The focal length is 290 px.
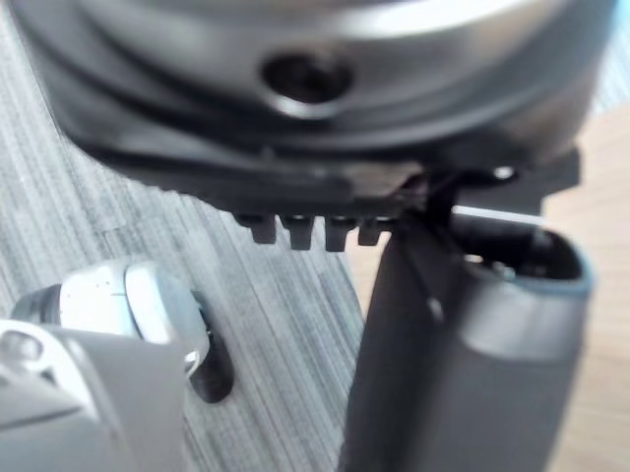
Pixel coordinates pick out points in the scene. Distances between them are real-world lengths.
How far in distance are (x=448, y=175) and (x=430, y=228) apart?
11 millimetres

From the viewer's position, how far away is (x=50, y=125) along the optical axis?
469 mm

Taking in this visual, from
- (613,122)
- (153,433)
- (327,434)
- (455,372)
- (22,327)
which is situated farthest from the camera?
(327,434)

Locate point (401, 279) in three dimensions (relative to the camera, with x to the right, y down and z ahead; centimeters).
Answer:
(1.6, 0.6, 6.3)

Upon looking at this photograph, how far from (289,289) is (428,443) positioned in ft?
1.793

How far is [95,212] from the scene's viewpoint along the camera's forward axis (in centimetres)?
48.0

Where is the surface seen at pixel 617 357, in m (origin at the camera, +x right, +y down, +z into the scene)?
(0.216, 0.076, 0.213)

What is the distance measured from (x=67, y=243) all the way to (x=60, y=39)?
56.6cm

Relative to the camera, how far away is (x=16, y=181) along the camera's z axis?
1.460 feet

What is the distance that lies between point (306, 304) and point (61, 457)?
0.504 metres

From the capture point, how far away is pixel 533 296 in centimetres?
4.2

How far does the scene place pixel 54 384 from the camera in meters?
0.105

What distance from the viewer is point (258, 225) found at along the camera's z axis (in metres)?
0.108

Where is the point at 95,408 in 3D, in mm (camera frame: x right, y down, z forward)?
(-93, 62, 117)

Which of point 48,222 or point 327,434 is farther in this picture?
point 327,434

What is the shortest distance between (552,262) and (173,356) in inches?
8.99

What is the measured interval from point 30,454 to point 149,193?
51.1 centimetres

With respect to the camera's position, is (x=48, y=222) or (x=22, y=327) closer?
(x=22, y=327)

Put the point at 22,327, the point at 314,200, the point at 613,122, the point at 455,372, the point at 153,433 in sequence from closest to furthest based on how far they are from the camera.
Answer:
1. the point at 455,372
2. the point at 314,200
3. the point at 22,327
4. the point at 153,433
5. the point at 613,122

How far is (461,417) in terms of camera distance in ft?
0.155

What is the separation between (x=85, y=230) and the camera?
18.59 inches

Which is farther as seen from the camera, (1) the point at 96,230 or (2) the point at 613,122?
(1) the point at 96,230

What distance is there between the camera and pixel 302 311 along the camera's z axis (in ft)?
1.940
